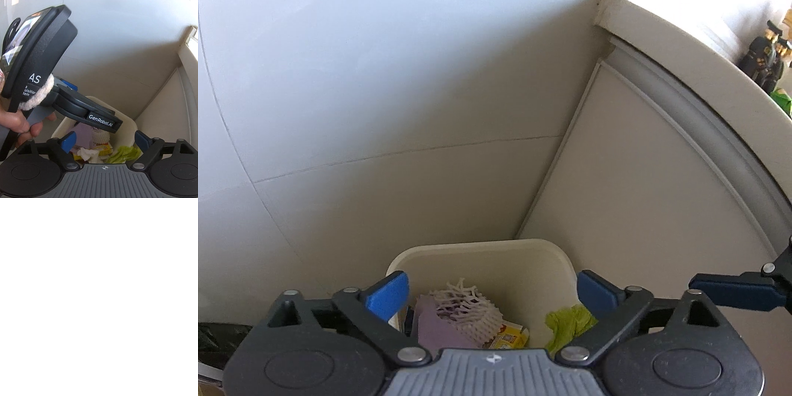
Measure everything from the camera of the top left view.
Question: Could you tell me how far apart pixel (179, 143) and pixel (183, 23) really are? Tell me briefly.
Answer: Just about 26.1 cm.

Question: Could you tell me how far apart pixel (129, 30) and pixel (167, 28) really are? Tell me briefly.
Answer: Just about 9.7 cm.

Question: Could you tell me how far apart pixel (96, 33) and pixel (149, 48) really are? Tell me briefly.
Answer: Just about 15.2 cm.

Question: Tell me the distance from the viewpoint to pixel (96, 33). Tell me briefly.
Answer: 27.9 cm, roughly.

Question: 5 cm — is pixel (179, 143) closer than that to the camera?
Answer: No.

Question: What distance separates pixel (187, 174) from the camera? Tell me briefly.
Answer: Maybe 3.4 cm.

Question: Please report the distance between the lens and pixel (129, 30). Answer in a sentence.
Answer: Pixel (129, 30) sits about 23.9 cm away.

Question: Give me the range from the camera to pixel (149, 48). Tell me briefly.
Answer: 25.4 cm, roughly.

